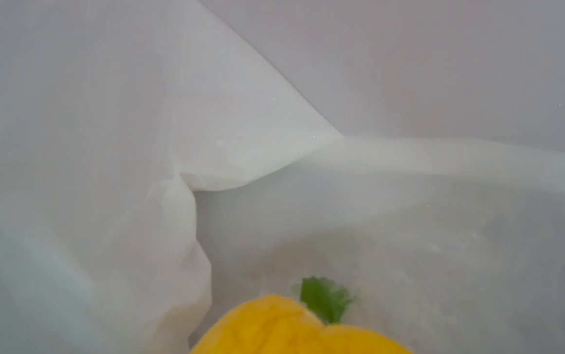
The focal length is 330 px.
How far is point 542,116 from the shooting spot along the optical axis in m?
0.123

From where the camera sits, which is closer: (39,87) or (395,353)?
(395,353)

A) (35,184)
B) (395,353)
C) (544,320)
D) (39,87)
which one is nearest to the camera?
(395,353)

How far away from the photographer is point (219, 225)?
0.127 m

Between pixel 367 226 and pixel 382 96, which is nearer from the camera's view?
pixel 367 226

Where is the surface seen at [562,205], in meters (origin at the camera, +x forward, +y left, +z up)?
(0.109, -0.093, -0.009)

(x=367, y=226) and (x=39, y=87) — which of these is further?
(x=39, y=87)

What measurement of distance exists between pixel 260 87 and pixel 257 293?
0.273 feet

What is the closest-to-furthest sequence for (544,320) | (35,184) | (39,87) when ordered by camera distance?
1. (544,320)
2. (35,184)
3. (39,87)

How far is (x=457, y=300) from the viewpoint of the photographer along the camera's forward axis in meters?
0.104

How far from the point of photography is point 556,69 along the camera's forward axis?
0.129 m

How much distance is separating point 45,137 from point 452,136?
187mm

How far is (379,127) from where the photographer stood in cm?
13.4

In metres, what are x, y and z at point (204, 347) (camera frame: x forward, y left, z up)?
(0.064, 0.016, -0.033)

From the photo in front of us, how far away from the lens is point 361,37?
0.153 m

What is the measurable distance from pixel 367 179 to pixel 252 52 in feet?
0.265

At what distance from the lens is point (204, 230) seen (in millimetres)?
127

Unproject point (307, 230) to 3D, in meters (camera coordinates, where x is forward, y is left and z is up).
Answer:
(0.120, -0.009, -0.019)

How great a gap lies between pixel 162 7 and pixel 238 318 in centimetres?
17.6

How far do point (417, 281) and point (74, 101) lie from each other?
0.584ft

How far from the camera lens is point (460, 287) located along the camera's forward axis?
4.13 inches

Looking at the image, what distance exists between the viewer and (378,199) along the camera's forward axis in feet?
0.400

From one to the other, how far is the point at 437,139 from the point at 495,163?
21 millimetres
